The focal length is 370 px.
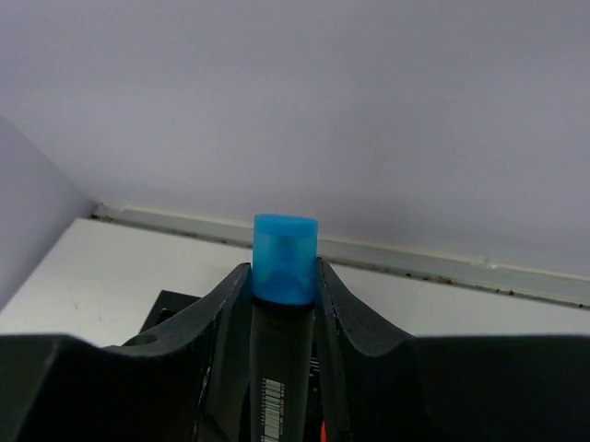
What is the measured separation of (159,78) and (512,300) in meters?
0.389

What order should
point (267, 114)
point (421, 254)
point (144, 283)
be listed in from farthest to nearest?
point (144, 283)
point (421, 254)
point (267, 114)

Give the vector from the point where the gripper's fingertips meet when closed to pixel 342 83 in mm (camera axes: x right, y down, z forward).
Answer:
(39, -123, 120)

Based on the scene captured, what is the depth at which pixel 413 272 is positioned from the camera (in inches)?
15.73

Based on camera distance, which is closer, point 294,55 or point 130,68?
point 294,55

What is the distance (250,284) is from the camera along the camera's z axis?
0.407 ft

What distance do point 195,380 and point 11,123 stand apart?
24.29 inches

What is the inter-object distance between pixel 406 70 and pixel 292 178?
17.1 centimetres

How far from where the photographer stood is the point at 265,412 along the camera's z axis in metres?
0.138

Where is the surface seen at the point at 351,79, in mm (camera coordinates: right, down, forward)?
(40, -105, 263)

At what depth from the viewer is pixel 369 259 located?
1.392ft

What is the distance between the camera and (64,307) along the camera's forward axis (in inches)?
19.34

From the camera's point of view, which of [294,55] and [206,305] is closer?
[206,305]

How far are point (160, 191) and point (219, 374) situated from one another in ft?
1.576

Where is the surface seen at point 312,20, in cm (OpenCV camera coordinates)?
(1.0, -13.3, 23.7)

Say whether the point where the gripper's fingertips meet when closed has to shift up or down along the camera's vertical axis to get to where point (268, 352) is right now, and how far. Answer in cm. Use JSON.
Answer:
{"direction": "down", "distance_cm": 2.8}

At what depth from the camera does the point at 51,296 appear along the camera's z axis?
510mm

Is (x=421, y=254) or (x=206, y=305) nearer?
(x=206, y=305)

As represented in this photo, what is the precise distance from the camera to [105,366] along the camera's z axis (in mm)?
39

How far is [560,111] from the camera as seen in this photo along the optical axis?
9.06 inches

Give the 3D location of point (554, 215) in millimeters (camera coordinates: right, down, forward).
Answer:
(216, -7, 301)

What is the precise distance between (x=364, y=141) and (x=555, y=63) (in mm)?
138

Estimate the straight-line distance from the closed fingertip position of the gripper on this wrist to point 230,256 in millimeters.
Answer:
330

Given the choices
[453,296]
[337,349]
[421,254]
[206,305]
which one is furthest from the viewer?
[421,254]

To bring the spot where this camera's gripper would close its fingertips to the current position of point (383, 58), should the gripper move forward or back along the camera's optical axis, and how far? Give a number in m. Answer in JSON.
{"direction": "forward", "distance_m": 0.093}

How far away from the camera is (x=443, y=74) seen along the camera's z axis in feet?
0.775

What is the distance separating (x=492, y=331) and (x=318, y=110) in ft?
0.827
